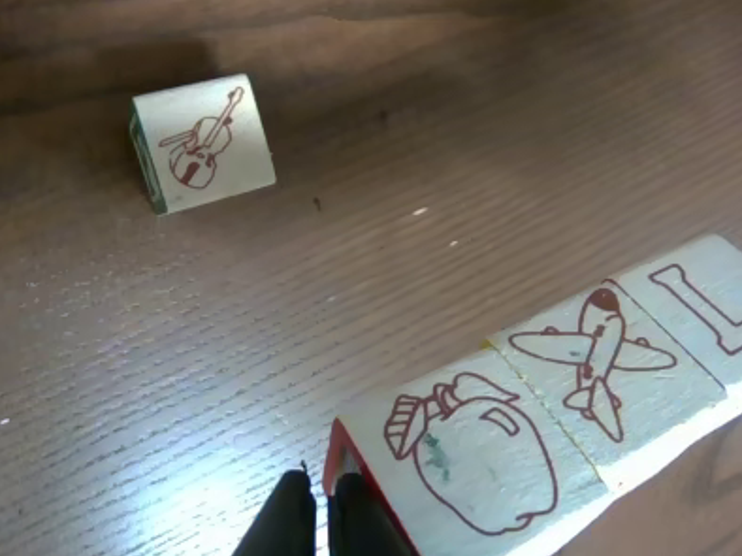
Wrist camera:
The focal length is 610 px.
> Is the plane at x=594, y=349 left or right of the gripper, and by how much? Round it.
Right: 5 centimeters
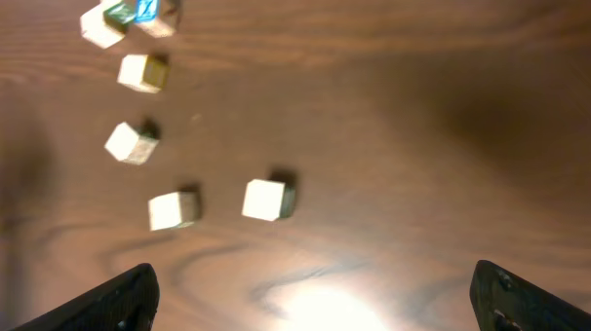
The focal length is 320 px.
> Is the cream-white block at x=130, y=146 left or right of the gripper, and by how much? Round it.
Left: 19 centimeters
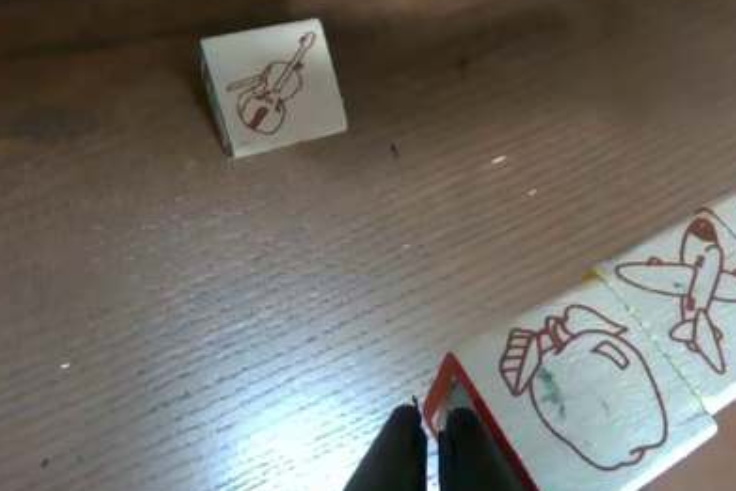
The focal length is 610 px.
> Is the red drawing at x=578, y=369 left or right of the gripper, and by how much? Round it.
Right: 2 centimeters
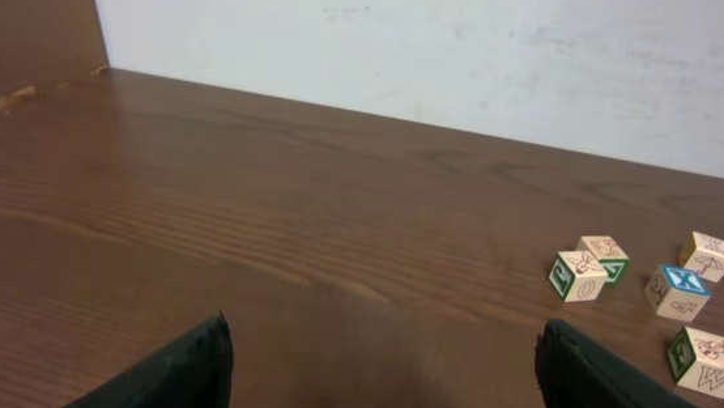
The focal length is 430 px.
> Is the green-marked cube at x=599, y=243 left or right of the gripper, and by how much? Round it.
Right: 18 centimeters
